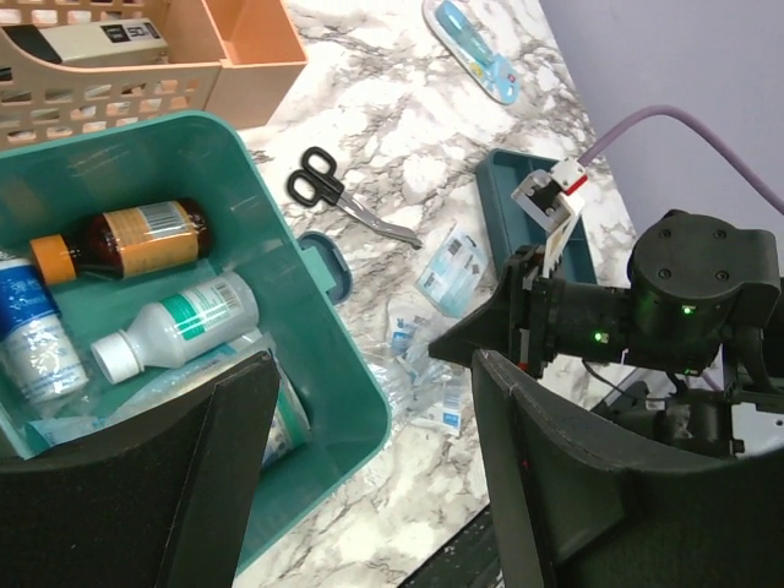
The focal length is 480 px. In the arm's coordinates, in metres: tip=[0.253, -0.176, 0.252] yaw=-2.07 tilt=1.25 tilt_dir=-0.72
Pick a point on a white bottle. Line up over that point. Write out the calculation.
White bottle: pixel (175, 330)
Going straight down, the gripper lands at: (198, 413)
Offset right in the image ≈ -0.030 m
Offset up in the image ≈ 0.046 m
Image right, in the arm's axes = (cos(yaw), sin(yaw)) = (cos(-2.07), sin(-2.07)) = (-0.479, -0.878)
Image up, in the arm's axes = (-sin(yaw), cos(yaw)) = (0.878, -0.479)
Move = offset right × image right + offset up × image up = -0.030 × (-0.479, -0.878) + 0.046 × (0.878, -0.479) = (0.055, 0.004) m
Target = tip + move = (0.253, -0.176) + (0.055, 0.004) = (0.308, -0.172) m
Length of the move = √(0.055² + 0.004²) = 0.055 m
Lined up before the move (within 0.02 m)? 0.055 ≥ 0.02, so no
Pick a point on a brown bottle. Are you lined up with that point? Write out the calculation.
Brown bottle: pixel (142, 239)
Going straight down, the gripper lands at: (198, 413)
Offset right in the image ≈ -0.056 m
Offset up in the image ≈ 0.101 m
Image right, in the arm's axes = (cos(yaw), sin(yaw)) = (cos(-2.07), sin(-2.07)) = (-0.479, -0.878)
Image up, in the arm's axes = (-sin(yaw), cos(yaw)) = (0.878, -0.479)
Move = offset right × image right + offset up × image up = -0.056 × (-0.479, -0.878) + 0.101 × (0.878, -0.479) = (0.116, 0.001) m
Target = tip + move = (0.253, -0.176) + (0.116, 0.001) = (0.369, -0.175) m
Length of the move = √(0.116² + 0.001²) = 0.116 m
Lined up (within 0.02 m)? 0.116 ≥ 0.02, so no
